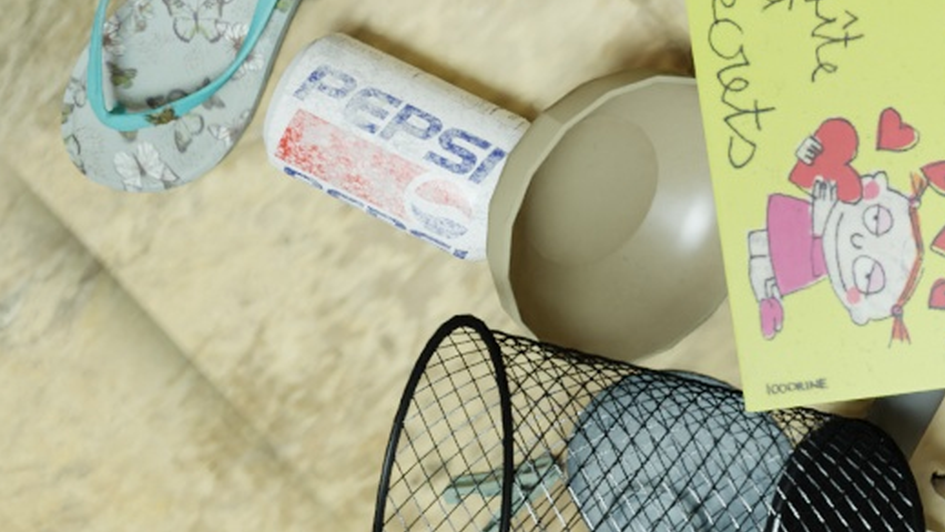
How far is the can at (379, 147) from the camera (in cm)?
85.5
